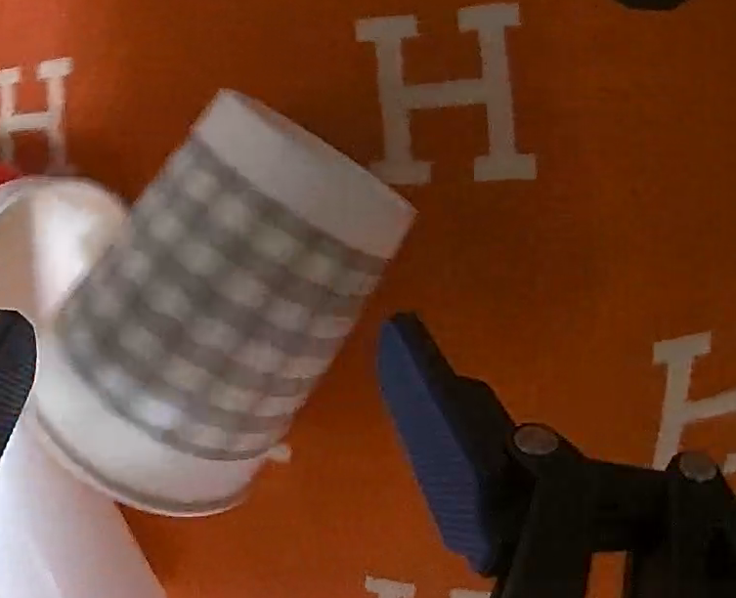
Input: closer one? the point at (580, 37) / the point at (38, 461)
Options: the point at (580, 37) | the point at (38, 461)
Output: the point at (580, 37)
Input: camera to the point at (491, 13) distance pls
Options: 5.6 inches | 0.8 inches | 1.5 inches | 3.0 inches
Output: 5.6 inches
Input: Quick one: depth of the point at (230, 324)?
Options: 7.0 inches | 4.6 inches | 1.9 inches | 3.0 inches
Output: 4.6 inches
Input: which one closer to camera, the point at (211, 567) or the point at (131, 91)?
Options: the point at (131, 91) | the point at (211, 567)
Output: the point at (131, 91)
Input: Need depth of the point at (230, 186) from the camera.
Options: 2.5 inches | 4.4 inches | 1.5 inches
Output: 4.4 inches
